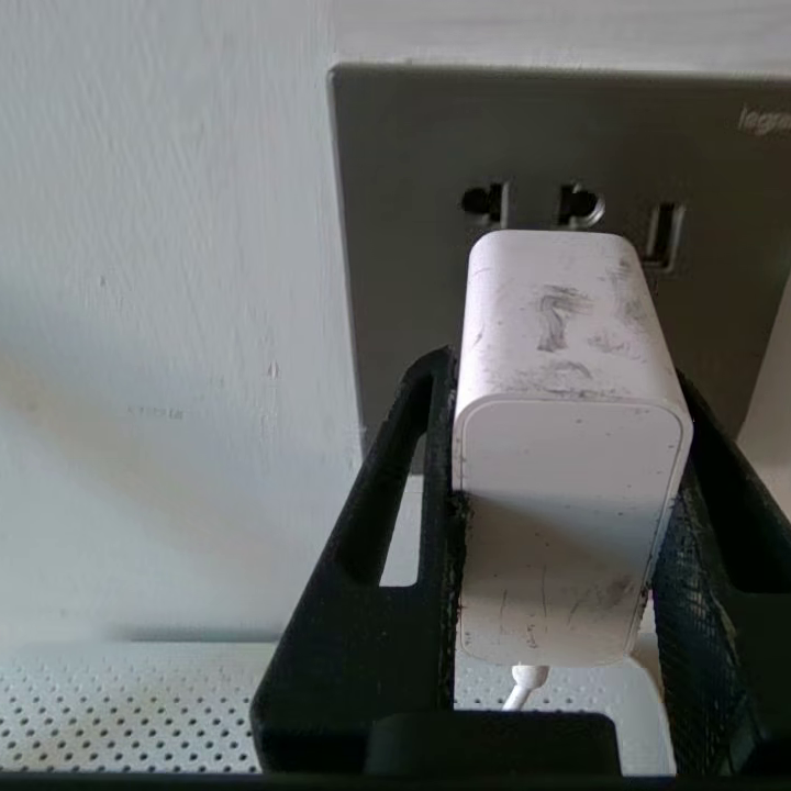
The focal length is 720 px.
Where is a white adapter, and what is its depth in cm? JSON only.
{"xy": [565, 439], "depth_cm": 9.5}
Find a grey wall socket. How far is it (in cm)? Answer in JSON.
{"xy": [581, 144], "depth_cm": 13.0}
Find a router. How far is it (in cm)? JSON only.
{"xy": [110, 704], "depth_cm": 19.7}
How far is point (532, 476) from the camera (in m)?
0.098
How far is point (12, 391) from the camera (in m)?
0.171
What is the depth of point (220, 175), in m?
0.142
